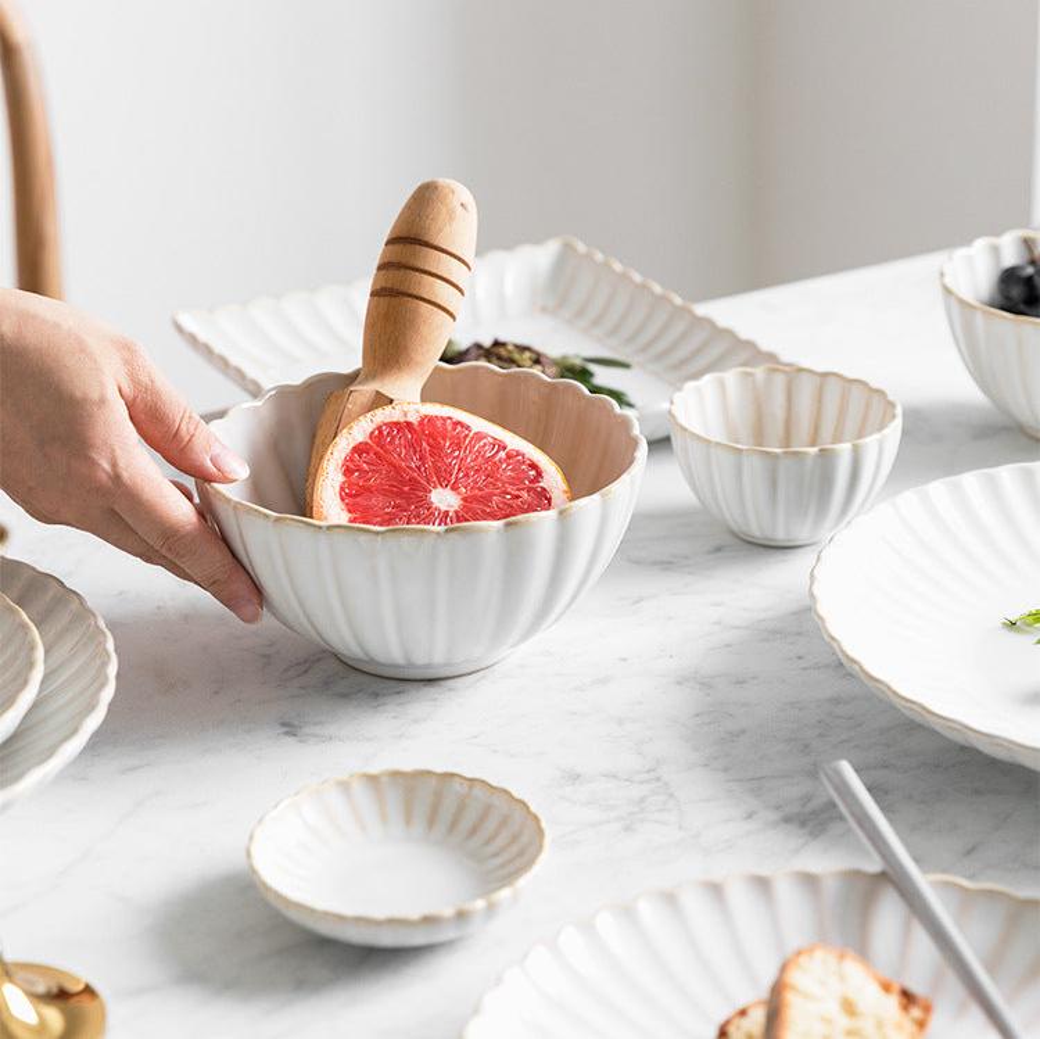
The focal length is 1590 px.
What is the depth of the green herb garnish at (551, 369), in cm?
113.1
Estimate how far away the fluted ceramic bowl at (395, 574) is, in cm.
75.7
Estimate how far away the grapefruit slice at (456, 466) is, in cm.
80.9
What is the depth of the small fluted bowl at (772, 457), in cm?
95.2
